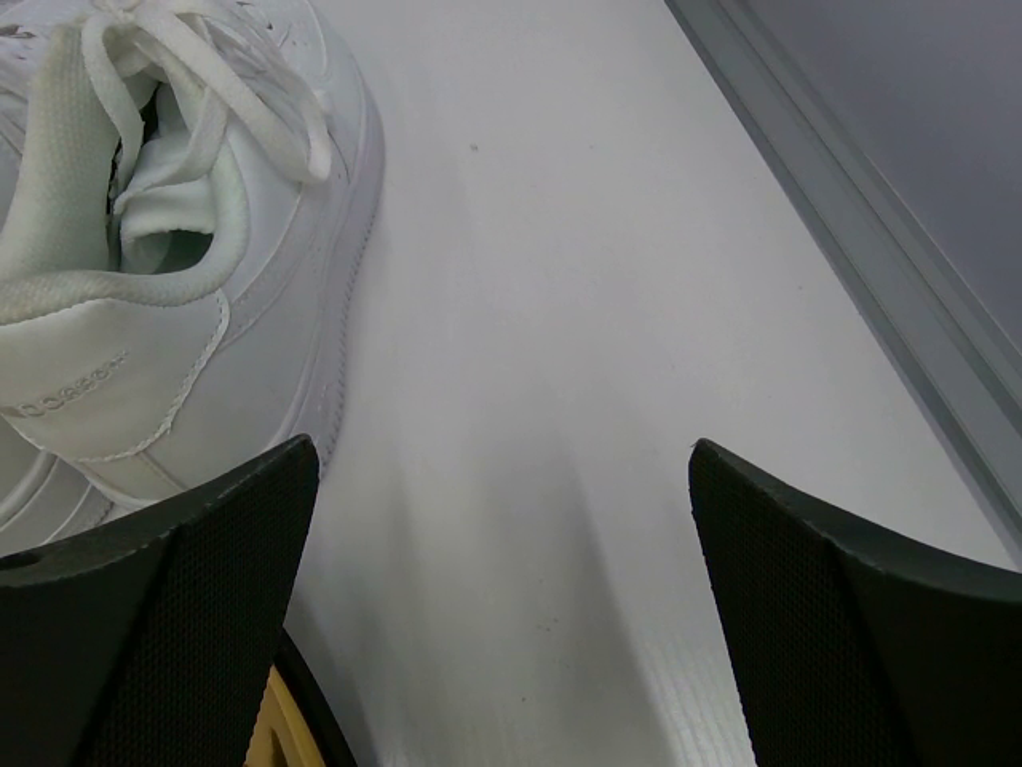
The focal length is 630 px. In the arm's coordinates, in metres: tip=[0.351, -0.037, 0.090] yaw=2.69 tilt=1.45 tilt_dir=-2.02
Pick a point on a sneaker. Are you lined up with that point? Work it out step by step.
Sneaker: at (197, 192)
Where the gripper would land if lowered vertically: (509, 551)
Gap right in the picture ≈ -0.092 m
Gap up in the picture ≈ 0.082 m
Picture right, in the arm's axes = (cos(yaw), sin(yaw)) = (cos(2.69), sin(2.69)) = (-0.900, 0.436)
Picture up, in the arm's axes = (-sin(yaw), cos(yaw)) = (-0.436, -0.900)
Move = gap right · picture right + gap up · picture up = -0.092 · (-0.900, 0.436) + 0.082 · (-0.436, -0.900) = (0.047, -0.114) m
Goal = tip + move = (0.351, -0.037) + (0.047, -0.114) = (0.398, -0.151) m
Length of the move = √(0.047² + (-0.114)²) = 0.123 m
Lined up (within 0.02 m)? 0.123 ≥ 0.02, so no
